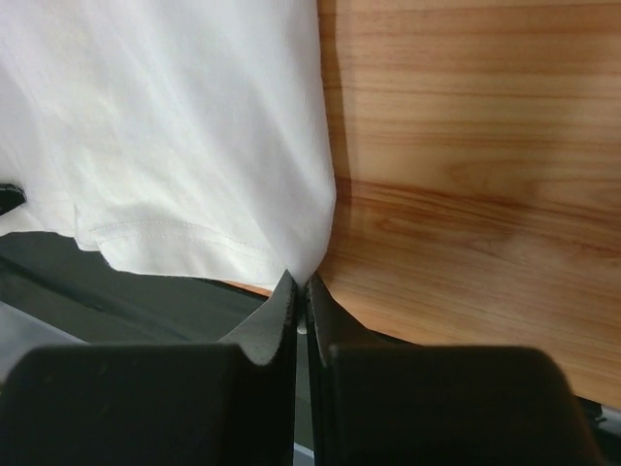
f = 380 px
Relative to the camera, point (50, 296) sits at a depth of 29.9 centimetres.
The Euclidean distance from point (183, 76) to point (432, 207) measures 9.0 centimetres.
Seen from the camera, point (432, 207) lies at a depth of 11.5 centimetres.
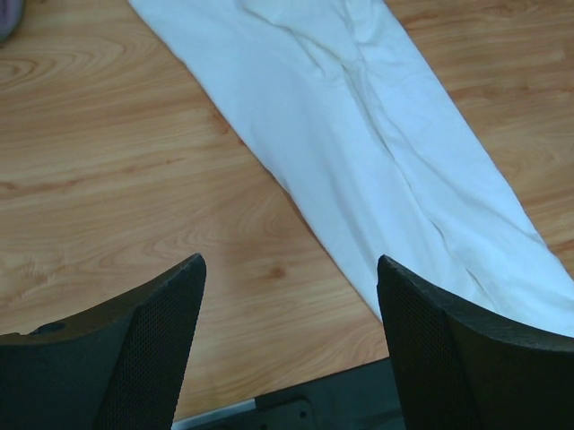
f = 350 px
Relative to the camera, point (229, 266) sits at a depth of 35.5 centimetres.
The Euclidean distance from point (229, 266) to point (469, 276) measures 26.4 centimetres.
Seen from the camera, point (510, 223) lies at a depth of 40.2 centimetres.
